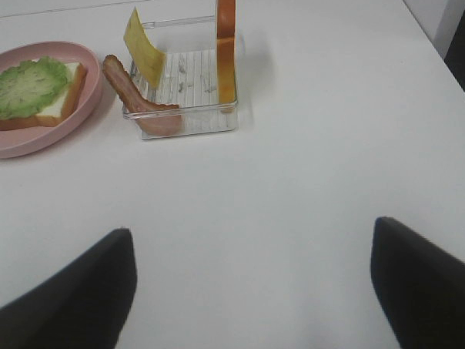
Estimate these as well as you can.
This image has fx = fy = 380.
**Work out how far left or right the crust near (45,121) is from the claw. Answer in centimeters. Reply in plain English.**
24.6 cm left or so.

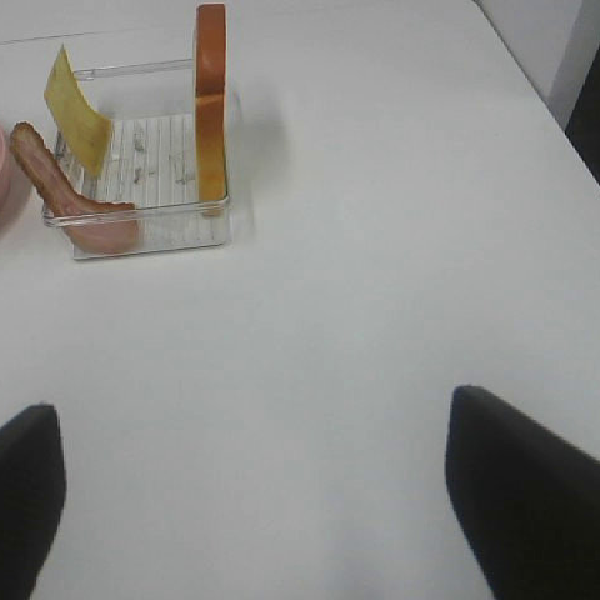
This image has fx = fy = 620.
**Work out how far left or right the bacon strip near (103,238) is from the claw. Answer in centimeters. Reply in plain English.**
9.9 cm left or so.

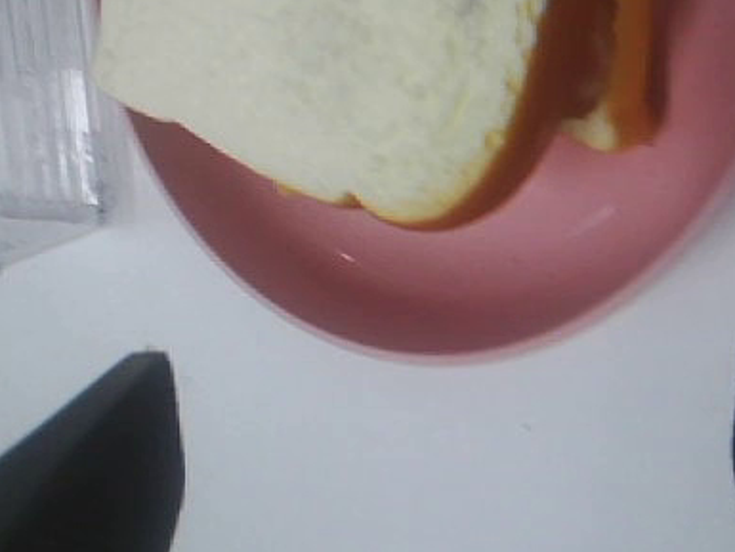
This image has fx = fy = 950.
**Work out how far left or right the pink plate near (588,230) is from the claw. Answer in centimeters. Reply in plain English.**
3.3 cm right or so.

